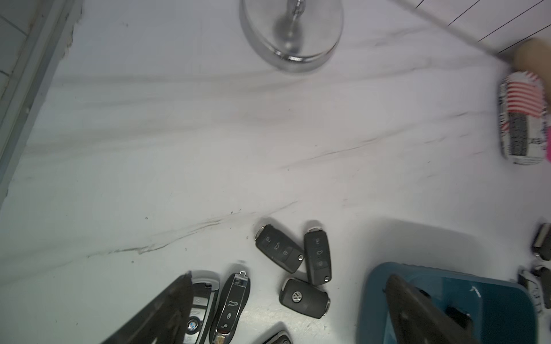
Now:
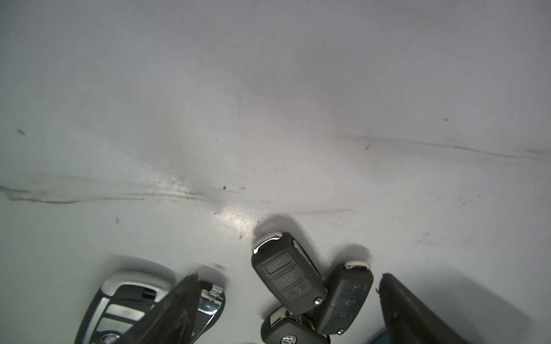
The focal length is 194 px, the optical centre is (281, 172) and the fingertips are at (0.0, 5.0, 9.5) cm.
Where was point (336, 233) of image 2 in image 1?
[295, 217]
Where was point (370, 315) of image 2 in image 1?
[349, 269]
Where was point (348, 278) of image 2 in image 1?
[310, 237]
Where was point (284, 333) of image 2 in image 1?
[292, 292]
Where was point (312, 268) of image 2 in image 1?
[289, 238]
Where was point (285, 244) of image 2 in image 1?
[268, 227]
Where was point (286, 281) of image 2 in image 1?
[277, 249]
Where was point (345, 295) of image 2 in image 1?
[314, 248]
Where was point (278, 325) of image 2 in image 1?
[286, 288]
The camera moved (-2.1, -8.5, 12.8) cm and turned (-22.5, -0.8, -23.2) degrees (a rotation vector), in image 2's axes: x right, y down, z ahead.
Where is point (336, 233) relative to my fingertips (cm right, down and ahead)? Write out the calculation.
In image 1: (295, 217)
Lens distortion: small
Without the rotation = (295, 217) rotated by (22.5, 0.8, 23.2) degrees = (294, 144)
Parallax in y = 144 − 233 = -89 px
Pixels from centre = 144 − 172 = -28 px
Depth = (focal length × move down − pixels from centre × move ahead) / parallax = (194 × (-8.5) − (-28) × 12.8) / (-89) = (-1649 − (-358.4)) / (-89) = -1290.6 / (-89) = 14.5 cm
Right of the camera ≈ 4.1 cm
Down from the camera ≈ 4.3 cm
Offset = (right, down, depth) − fingertips = (4.1, 4.3, 14.5) − (0.0, 5.0, 9.5) = (4.1, -0.7, 5.0) cm
Would closing now pinch that exact spot? no
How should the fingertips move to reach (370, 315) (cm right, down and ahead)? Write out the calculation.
In image 1: (349, 269)
Lens distortion: small
Without the rotation = (349, 269) rotated by (22.5, 0.8, 23.2) degrees = (319, 204)
Parallax in y = 204 − 315 = -111 px
Pixels from centre = 204 − 172 = 32 px
Depth = (focal length × move down − pixels from centre × move ahead) / parallax = (194 × (-8.5) − 32 × 12.8) / (-111) = (-1649 − 409.6) / (-111) = -2058.6 / (-111) = 18.5 cm
Right of the camera ≈ 8.5 cm
Down from the camera ≈ 12.9 cm
Offset = (right, down, depth) − fingertips = (8.5, 12.9, 18.5) − (0.0, 5.0, 9.5) = (8.5, 7.9, 9.0) cm
Would closing now pinch that exact spot? no
